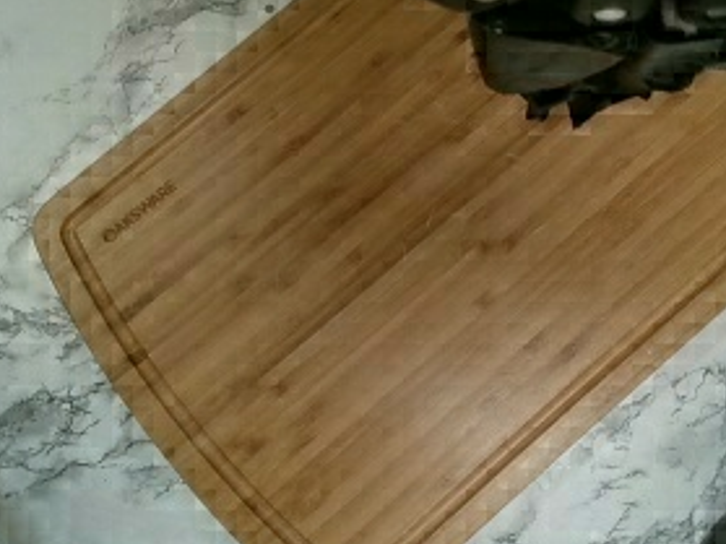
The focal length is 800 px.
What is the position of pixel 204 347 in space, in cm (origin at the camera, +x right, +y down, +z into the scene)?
(-8.7, 4.2, 45.3)

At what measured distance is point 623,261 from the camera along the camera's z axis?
43.0 centimetres

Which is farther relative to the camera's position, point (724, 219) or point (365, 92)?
point (365, 92)

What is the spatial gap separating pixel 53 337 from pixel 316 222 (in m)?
0.167

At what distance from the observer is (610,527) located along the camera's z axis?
0.428 metres

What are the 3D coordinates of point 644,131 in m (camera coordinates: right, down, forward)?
(0.157, -0.079, 0.439)

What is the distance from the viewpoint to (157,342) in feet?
1.504

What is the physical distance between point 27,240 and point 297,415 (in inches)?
7.69

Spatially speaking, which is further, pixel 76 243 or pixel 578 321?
pixel 76 243

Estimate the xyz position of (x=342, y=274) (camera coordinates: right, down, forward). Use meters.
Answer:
(-0.011, 0.001, 0.447)

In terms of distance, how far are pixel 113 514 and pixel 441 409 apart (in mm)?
191

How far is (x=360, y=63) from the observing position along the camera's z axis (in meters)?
0.466

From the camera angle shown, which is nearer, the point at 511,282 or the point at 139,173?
the point at 511,282

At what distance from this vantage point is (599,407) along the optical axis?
430mm

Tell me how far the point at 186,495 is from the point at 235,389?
0.217ft

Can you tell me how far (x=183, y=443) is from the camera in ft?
1.472

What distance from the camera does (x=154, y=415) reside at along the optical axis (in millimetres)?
453

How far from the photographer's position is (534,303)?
0.432 m

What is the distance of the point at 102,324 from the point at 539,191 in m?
0.256

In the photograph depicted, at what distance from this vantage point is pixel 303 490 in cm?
43.7
